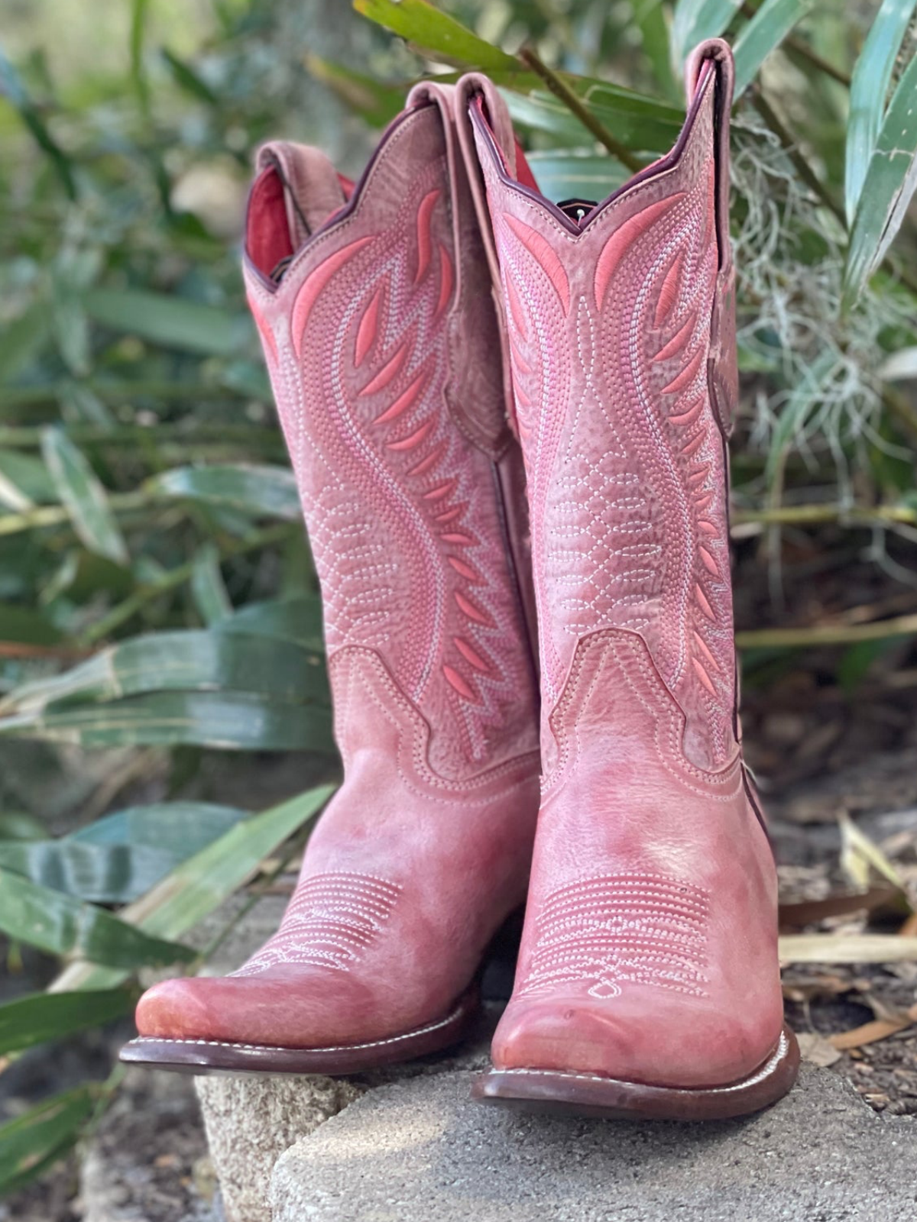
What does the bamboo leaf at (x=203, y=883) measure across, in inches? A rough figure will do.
1 inch
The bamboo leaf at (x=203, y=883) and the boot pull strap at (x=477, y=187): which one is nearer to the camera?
the boot pull strap
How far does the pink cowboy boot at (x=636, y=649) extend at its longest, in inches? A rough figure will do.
14 inches
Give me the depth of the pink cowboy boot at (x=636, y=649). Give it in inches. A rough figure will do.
25 inches
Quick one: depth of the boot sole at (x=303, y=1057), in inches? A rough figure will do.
25 inches
